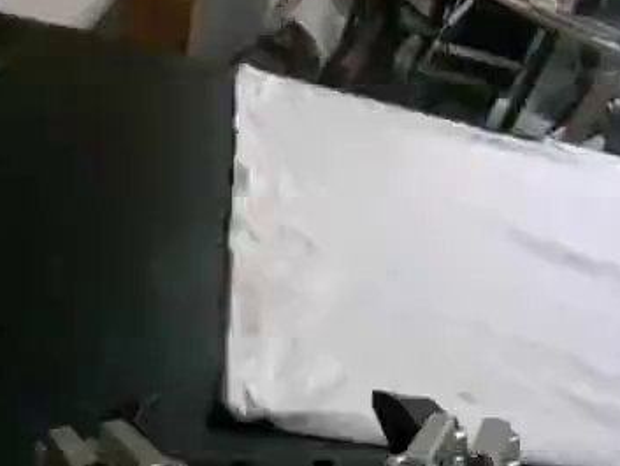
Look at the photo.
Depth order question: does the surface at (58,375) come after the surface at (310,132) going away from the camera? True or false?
false
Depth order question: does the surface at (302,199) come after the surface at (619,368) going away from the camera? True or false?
true
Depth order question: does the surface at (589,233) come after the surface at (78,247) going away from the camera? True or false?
true
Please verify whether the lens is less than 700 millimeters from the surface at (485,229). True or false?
true
